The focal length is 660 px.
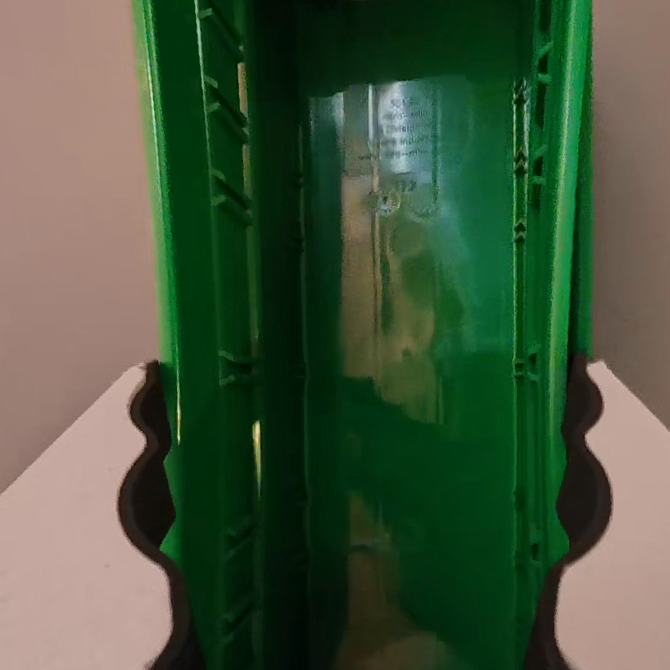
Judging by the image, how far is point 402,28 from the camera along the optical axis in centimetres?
22.6

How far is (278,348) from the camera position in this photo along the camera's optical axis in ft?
0.665

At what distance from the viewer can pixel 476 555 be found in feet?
0.658

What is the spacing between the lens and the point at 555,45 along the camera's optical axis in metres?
0.152

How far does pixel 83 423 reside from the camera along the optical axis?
0.360 feet

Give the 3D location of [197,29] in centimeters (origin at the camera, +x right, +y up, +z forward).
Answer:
(-3.2, 7.2, 17.4)

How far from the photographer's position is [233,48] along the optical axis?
0.190 m

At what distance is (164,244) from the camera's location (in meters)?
0.154

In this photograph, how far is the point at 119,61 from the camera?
0.302 metres

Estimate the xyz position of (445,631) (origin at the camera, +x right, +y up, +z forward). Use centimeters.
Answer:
(3.6, -9.7, 20.0)

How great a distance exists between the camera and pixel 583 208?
146mm
